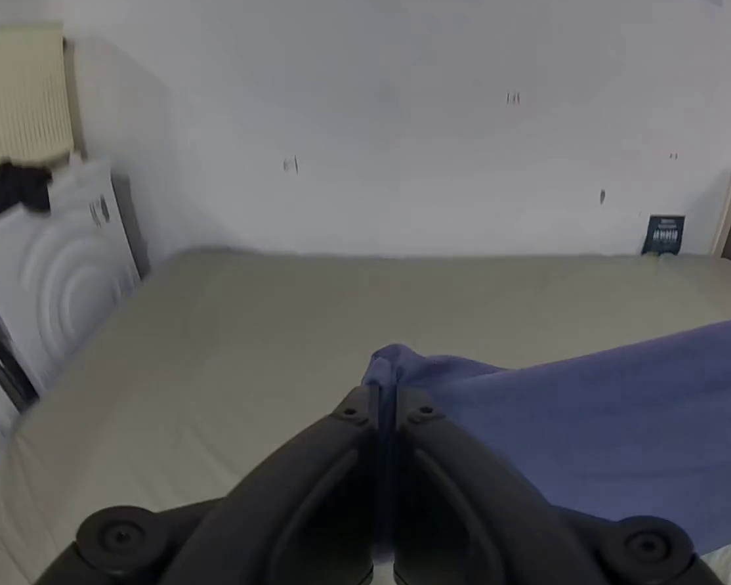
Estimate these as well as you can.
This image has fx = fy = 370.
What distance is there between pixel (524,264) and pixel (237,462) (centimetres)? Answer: ~88.9 cm
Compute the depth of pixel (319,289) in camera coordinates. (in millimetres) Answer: Maybe 952 mm.
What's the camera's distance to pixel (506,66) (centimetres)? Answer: I'd estimate 82.1 cm.
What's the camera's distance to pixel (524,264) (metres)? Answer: The camera is 1.017 m from pixel (524,264).
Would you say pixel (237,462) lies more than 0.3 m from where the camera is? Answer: Yes.
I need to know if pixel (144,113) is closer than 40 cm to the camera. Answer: No.
